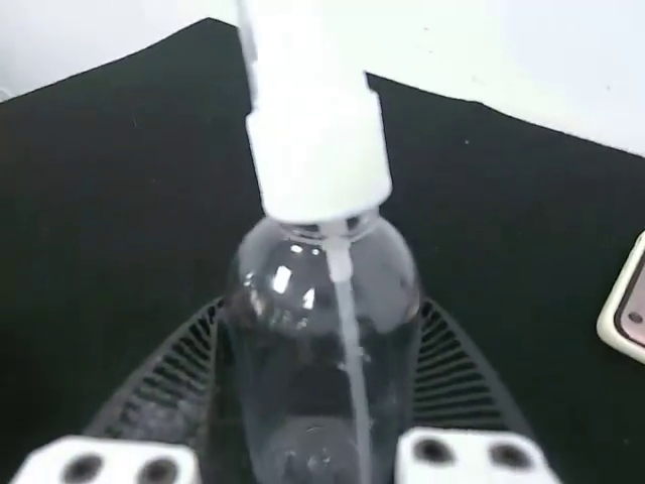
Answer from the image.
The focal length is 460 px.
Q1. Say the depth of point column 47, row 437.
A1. about 15.5 centimetres

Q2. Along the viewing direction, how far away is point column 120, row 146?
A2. about 27.4 centimetres

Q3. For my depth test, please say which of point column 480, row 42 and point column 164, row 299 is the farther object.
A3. point column 480, row 42

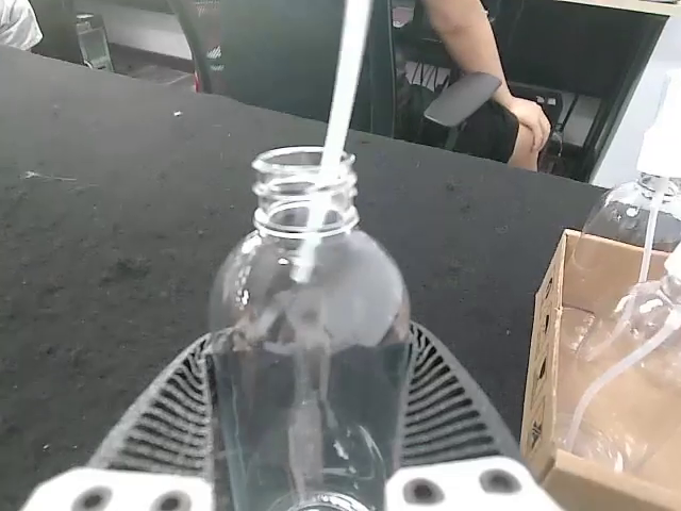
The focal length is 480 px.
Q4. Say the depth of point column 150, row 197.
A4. about 37.0 centimetres

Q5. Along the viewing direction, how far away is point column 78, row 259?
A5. about 31.6 centimetres

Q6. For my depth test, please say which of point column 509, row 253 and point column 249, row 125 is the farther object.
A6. point column 249, row 125

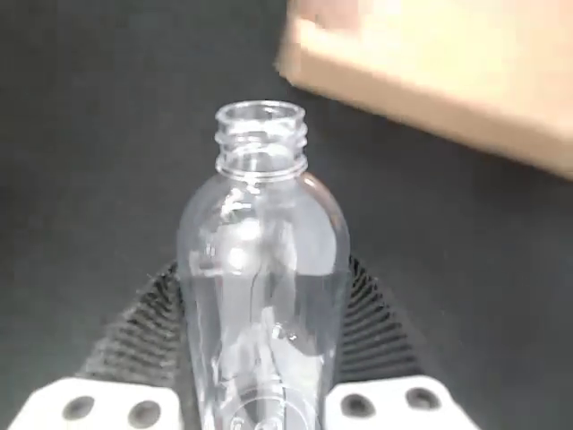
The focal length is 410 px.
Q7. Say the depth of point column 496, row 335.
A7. about 21.4 centimetres

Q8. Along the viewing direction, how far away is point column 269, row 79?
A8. about 17.9 centimetres

